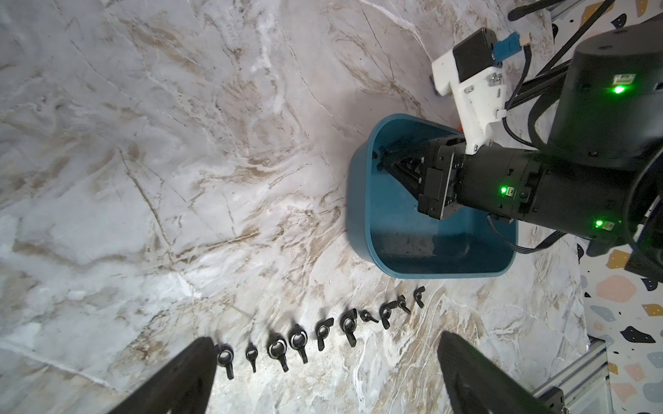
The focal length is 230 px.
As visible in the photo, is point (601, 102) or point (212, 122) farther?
point (212, 122)

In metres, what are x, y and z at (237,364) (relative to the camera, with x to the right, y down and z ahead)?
(-0.090, 0.139, 0.232)

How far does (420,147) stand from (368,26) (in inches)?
7.77

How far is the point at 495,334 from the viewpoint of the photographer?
0.384m

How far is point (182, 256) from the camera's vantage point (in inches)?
8.60

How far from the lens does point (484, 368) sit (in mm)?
71

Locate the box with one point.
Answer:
(353,200)

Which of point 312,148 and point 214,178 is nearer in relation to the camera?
point 214,178

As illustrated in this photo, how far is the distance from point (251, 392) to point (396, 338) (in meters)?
0.185

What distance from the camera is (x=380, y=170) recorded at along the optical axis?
304 mm

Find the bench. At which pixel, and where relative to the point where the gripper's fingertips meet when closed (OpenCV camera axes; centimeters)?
(179, 144), offset (-14.1, -11.5, 12.7)

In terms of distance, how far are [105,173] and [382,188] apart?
11.16 inches

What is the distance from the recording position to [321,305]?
0.269 metres

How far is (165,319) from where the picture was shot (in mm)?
211

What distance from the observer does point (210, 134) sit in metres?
0.233

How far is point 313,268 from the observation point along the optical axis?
26.8 centimetres

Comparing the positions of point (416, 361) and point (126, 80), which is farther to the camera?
point (416, 361)

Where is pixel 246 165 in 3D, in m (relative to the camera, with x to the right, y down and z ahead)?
(-0.086, -0.050, 0.245)

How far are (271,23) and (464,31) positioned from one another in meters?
0.334
